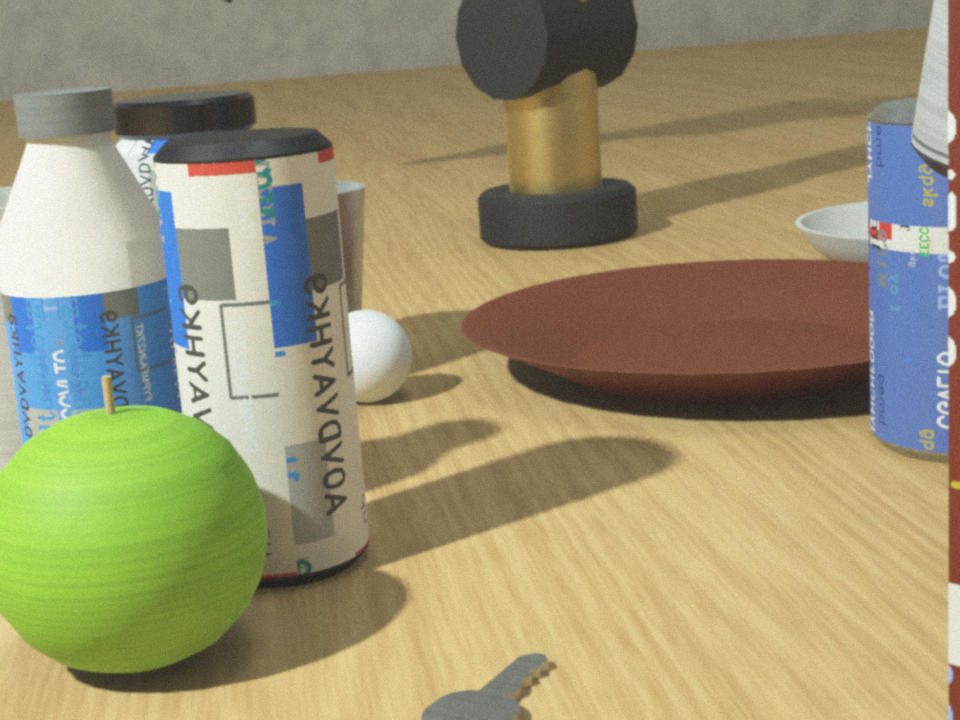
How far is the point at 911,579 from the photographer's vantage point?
444 millimetres

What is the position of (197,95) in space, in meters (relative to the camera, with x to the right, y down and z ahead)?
(-0.118, -0.110, 0.651)

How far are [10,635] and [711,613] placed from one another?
7.89 inches

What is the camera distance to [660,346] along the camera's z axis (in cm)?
72.5

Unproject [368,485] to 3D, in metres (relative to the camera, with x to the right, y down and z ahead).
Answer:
(-0.040, 0.045, 0.564)

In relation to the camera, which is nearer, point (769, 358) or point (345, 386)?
point (345, 386)

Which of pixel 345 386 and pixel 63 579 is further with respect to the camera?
pixel 345 386

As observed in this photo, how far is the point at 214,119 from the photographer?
0.629 m

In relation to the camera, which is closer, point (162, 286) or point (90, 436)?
point (90, 436)

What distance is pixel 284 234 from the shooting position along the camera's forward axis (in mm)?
446

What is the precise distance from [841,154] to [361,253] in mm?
806

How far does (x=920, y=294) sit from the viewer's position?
530 mm

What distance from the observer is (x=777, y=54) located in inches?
121.88

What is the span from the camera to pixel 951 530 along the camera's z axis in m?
0.326

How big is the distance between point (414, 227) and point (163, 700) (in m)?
0.795

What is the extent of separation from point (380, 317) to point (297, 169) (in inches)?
8.91

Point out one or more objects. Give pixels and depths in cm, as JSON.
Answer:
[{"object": "plate", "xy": [692, 329], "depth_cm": 75.5}]

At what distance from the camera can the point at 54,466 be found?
393 millimetres
